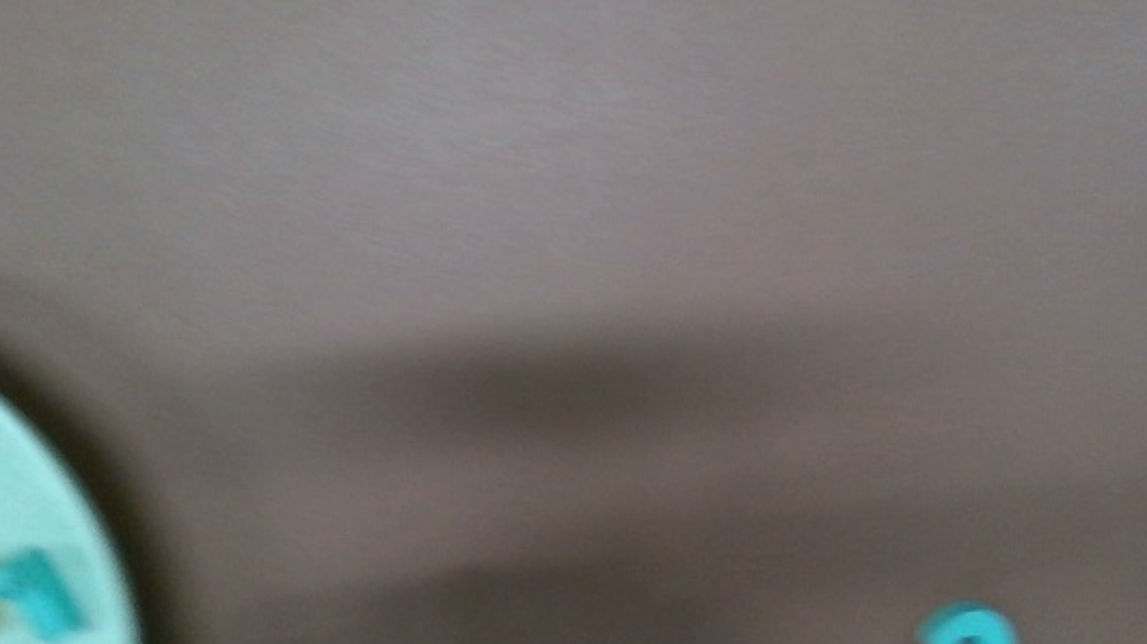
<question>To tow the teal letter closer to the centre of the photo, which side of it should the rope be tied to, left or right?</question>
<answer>right</answer>
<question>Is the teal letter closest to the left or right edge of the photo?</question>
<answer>left</answer>
